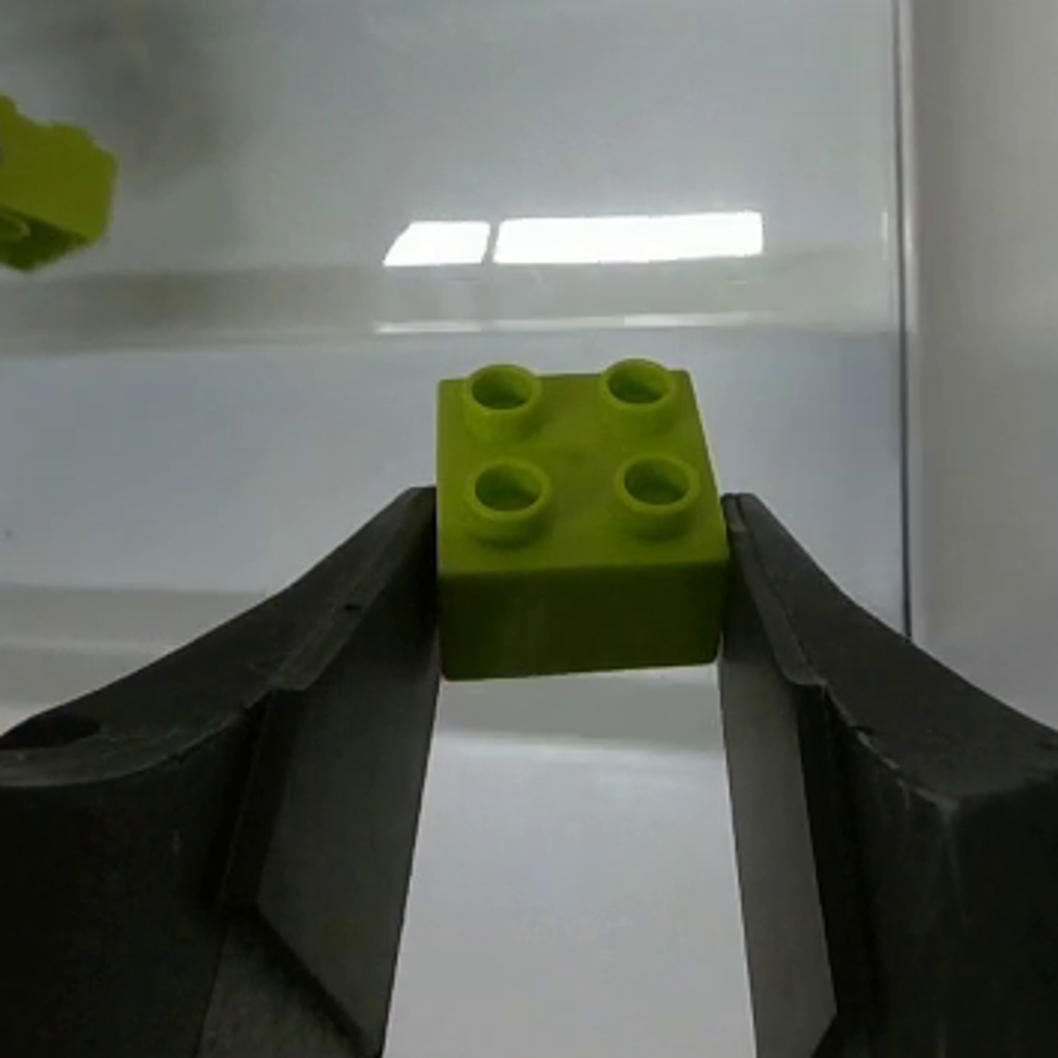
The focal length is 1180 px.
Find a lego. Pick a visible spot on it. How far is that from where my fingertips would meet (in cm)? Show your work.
Where the fingertips would meet: at (580, 522), depth ≈ 14.9 cm
Lego: at (578, 512), depth ≈ 12.9 cm
Forward = object depth - fingertip depth = 12.9 - 14.9 = -2.0 cm
Right of the fingertips ≈ 0.0 cm
Down from the fingertips ≈ -0.4 cm
Total distance = √(forward² + right² + down²) = √((-2.0)² + 0.0² + (-0.4)²) = 2.0 cm
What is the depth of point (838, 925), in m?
0.060
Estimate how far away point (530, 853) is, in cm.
28.0
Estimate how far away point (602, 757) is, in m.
0.273
